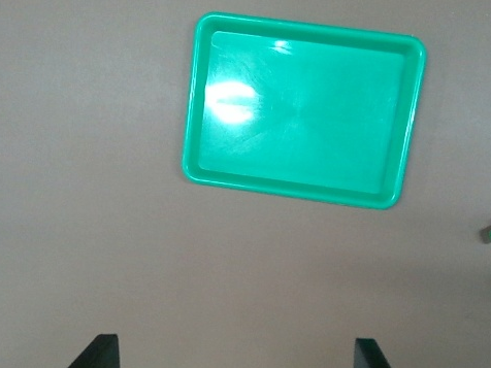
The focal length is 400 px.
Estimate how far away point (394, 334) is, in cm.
67.0
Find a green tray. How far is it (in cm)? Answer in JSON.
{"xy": [301, 110], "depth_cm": 61.6}
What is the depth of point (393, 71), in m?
0.60
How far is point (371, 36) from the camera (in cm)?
57.1
